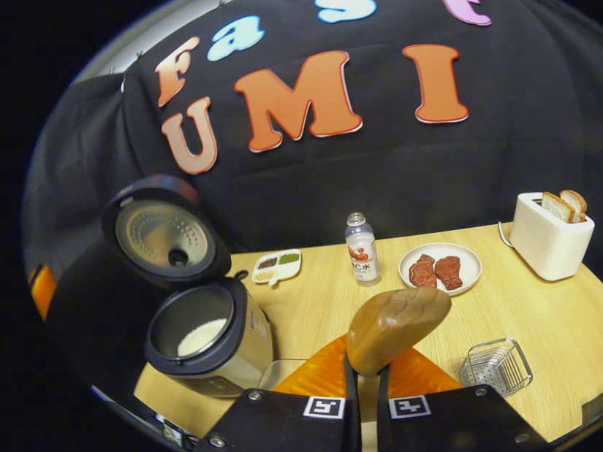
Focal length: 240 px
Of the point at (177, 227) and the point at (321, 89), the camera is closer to the point at (177, 227).
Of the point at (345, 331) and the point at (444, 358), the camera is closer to the point at (444, 358).
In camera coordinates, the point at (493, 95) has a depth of 39.0 cm.
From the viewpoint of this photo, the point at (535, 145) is 39.8 cm away.
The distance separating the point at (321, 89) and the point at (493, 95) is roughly 50.2 cm.
